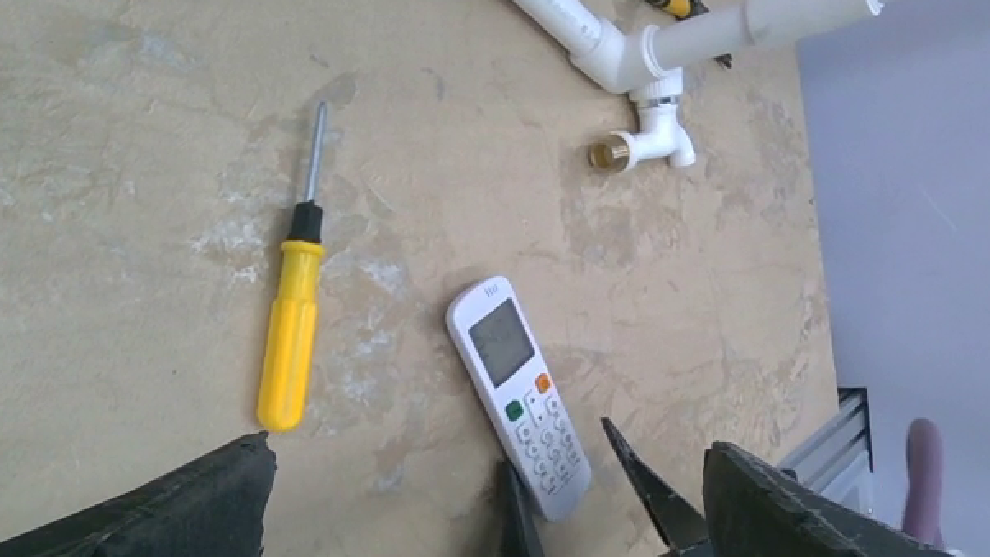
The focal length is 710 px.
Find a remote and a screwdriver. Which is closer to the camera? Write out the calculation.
Remote: pixel (488, 329), depth ≈ 37.1 cm
Screwdriver: pixel (296, 304), depth ≈ 29.9 cm
Depths: 29.9 < 37.1
Answer: screwdriver
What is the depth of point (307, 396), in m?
0.320
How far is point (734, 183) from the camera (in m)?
0.602
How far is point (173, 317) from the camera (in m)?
0.279
